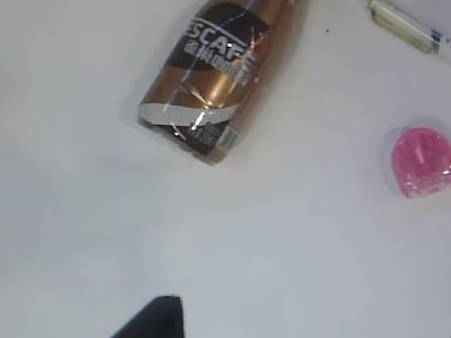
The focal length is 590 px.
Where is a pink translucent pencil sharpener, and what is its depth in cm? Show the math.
Pixel: (425, 162)
Edges: (414, 128), (435, 192)
Size in the image = √((435 - 414)² + (192 - 128)²) = 67 px
Real size ≈ 4.1 cm
Distance from the camera = focal length × real size / size in the image = 590 × 4.1 / 67 = 36.1 cm
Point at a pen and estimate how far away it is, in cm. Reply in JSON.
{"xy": [388, 16], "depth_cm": 37.1}
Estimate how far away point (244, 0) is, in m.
0.337
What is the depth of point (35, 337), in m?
0.390
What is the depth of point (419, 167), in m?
0.358
